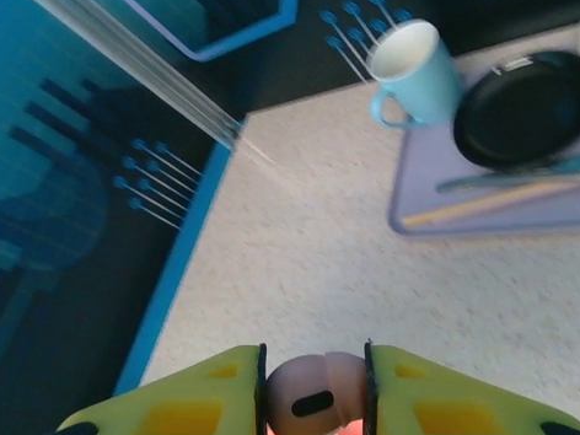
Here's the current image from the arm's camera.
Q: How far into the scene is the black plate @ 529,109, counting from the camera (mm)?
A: 484 mm
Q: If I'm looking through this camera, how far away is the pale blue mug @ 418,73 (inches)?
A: 19.4 in
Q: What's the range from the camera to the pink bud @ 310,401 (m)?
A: 0.085 m
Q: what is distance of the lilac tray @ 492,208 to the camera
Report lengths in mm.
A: 468 mm
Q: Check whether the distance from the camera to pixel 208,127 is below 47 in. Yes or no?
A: Yes
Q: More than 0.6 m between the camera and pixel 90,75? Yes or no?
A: Yes
